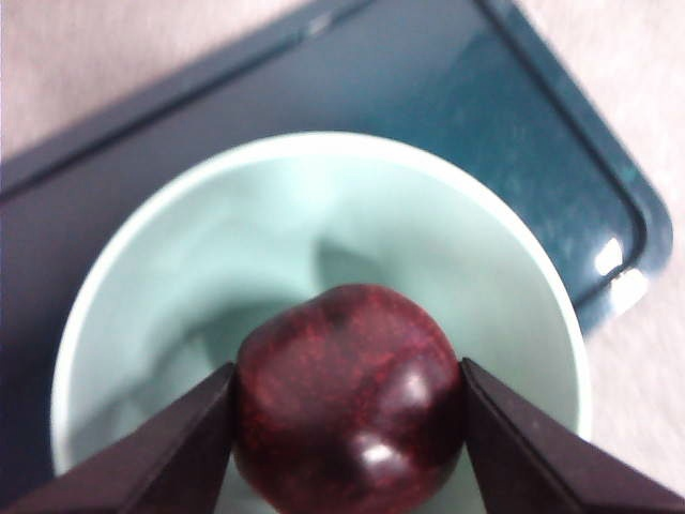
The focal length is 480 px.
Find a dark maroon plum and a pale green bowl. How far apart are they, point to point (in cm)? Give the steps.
Dark maroon plum: pixel (350, 395), depth ~ 9.4 cm
Pale green bowl: pixel (284, 218), depth ~ 14.5 cm
Gap across the image ~ 4.3 cm
Depth gap = 14.5 - 9.4 = 5.1 cm
Total distance = sqrt(gap across the image**2 + depth gap**2) = sqrt(4.3**2 + 5.1**2) = 6.7 cm
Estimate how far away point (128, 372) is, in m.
0.121
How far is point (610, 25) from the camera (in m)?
0.216
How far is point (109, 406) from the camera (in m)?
0.113
